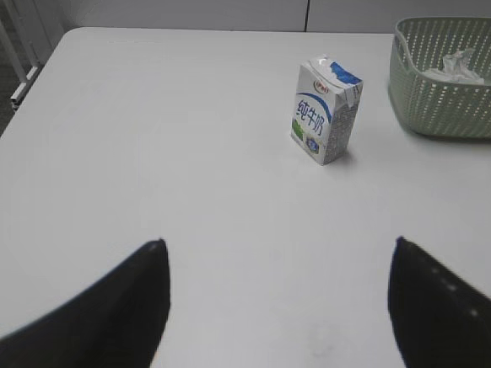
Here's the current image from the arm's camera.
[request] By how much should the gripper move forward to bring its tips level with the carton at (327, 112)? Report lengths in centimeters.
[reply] 32.5
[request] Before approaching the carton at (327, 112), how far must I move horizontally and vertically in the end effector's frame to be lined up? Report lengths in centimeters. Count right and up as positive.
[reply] +5.5, -3.1
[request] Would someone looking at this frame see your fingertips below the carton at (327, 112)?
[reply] yes
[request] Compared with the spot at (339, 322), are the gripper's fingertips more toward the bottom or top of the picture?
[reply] top
